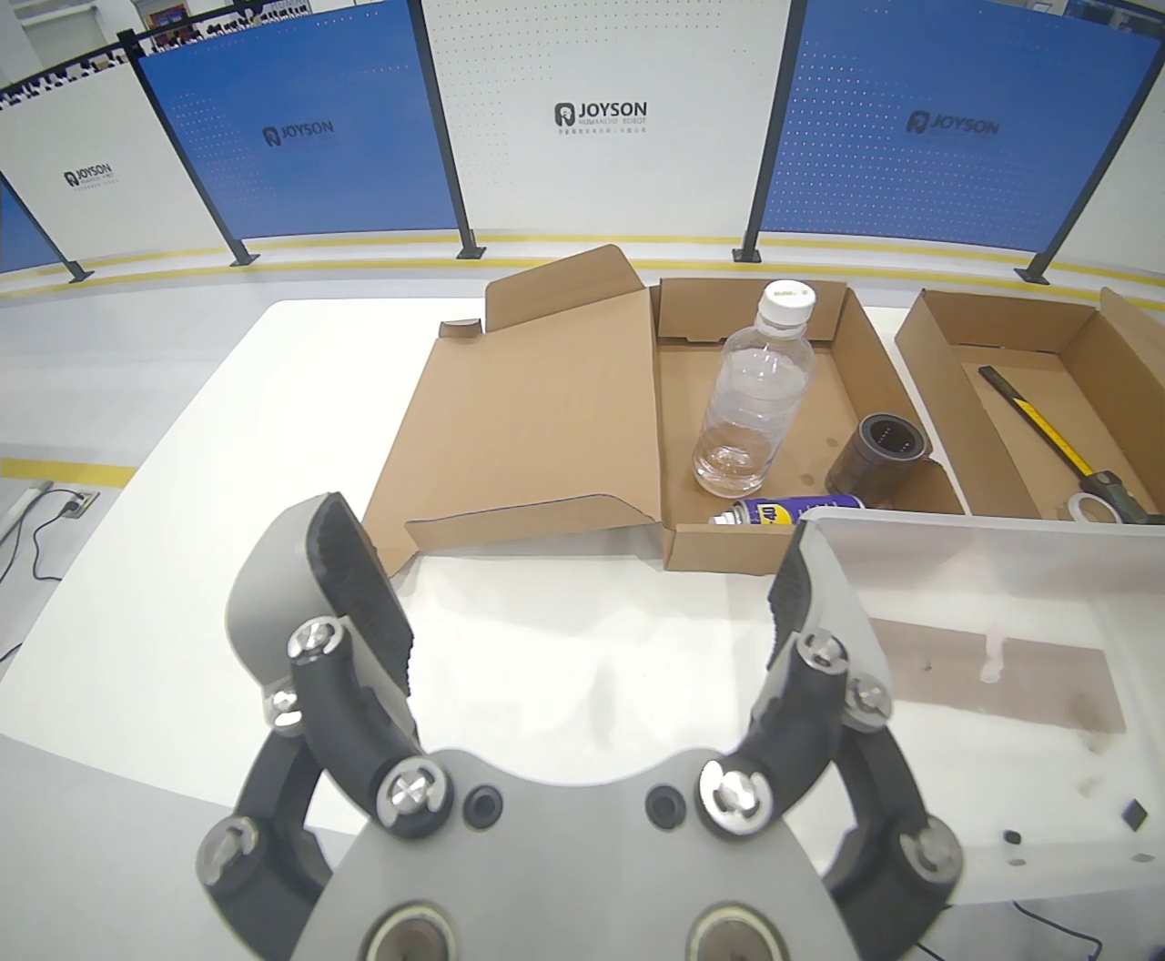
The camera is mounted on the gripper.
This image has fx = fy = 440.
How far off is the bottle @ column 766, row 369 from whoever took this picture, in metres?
Approximately 0.28 m.

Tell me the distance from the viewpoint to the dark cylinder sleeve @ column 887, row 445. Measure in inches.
Approximately 14 in.

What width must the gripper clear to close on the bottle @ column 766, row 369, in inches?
Approximately 2 in.

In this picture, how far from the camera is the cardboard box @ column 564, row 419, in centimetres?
Approximately 40 cm.

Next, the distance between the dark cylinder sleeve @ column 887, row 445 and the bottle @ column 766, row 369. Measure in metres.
Approximately 0.15 m.

